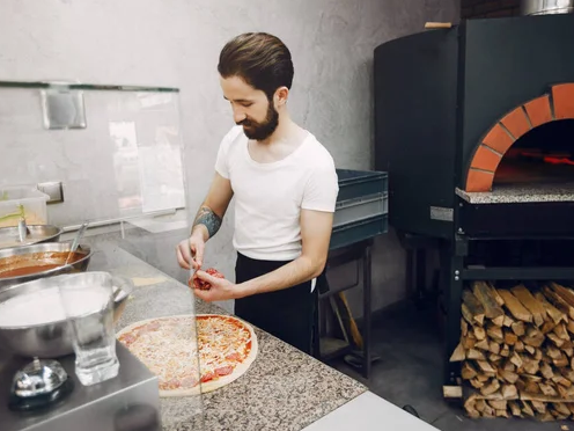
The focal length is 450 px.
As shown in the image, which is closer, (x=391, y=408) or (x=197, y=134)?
(x=391, y=408)

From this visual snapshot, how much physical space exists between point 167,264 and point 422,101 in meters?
2.04

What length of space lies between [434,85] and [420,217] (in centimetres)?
84

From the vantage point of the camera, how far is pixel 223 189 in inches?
78.1

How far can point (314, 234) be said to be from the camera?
1644 mm

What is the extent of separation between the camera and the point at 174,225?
4.67 ft

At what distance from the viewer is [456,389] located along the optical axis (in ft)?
8.66

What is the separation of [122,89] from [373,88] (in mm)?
2709

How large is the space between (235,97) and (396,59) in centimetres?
175

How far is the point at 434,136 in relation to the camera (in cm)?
274

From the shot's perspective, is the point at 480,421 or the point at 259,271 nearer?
the point at 259,271

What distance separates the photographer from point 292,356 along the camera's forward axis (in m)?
1.25

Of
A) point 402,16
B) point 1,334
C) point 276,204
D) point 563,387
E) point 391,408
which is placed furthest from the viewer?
point 402,16

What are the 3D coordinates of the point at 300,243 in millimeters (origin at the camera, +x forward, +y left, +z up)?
(1803, -55, -114)

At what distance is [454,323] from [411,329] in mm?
1016

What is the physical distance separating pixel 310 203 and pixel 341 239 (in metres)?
0.98

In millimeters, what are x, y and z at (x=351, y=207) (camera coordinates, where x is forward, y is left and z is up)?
(2620, -381, 45)

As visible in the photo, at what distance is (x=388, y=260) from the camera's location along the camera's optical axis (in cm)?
392

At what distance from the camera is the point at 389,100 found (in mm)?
3101

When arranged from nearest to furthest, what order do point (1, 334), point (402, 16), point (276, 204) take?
1. point (1, 334)
2. point (276, 204)
3. point (402, 16)

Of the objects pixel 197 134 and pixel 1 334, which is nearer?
pixel 1 334

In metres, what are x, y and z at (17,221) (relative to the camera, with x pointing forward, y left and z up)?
(1.39, 0.81, -0.02)

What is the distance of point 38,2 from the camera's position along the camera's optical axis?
1927mm
